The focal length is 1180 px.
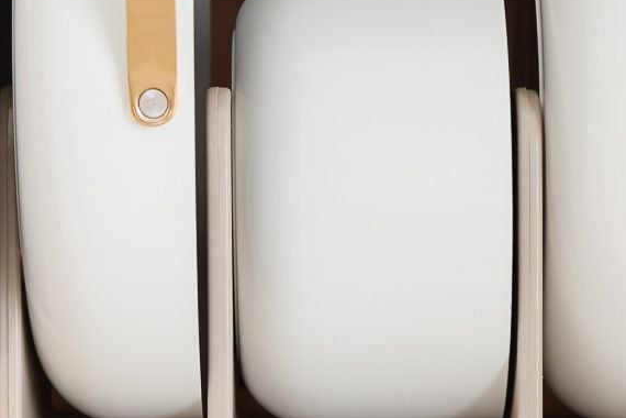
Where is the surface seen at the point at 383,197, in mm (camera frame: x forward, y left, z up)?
(527, -32, 5)

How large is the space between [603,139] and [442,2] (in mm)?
100

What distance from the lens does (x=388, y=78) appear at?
0.53 metres

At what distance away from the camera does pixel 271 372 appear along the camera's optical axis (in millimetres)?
566

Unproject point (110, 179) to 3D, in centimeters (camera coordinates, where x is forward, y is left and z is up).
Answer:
(51, 9, 1)

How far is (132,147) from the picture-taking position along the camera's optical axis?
1.65 ft

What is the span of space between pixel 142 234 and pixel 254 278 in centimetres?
6

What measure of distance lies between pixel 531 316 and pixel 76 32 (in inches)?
9.4

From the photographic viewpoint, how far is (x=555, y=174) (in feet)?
1.77

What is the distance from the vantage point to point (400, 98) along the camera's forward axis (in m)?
0.53

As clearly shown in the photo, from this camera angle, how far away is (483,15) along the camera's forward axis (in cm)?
54

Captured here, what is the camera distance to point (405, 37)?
540 millimetres

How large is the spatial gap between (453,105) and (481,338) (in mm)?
108

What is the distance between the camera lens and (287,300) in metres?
0.55

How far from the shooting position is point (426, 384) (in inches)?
22.0

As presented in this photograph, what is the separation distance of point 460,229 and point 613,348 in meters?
0.09

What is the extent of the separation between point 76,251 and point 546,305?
22 cm

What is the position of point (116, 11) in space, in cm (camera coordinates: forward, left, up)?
(50, 8, 8)
